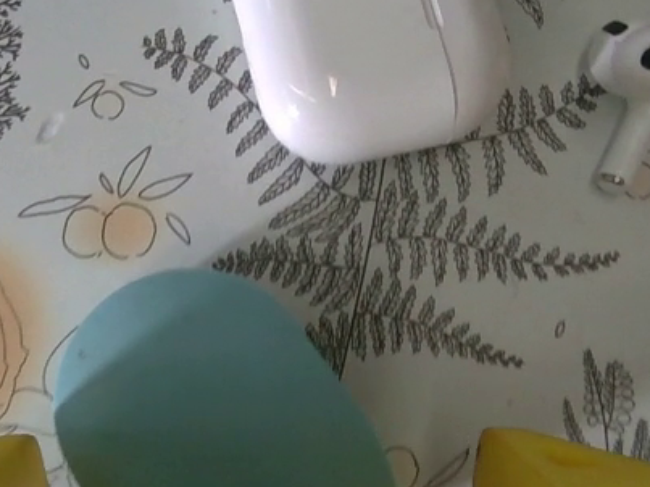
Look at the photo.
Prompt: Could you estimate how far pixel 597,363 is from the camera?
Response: The camera is 0.13 metres from pixel 597,363.

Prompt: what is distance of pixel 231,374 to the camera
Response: I'd say 0.09 metres.

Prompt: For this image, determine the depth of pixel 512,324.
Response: Approximately 0.12 metres.

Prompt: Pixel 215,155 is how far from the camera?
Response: 0.12 metres or so.

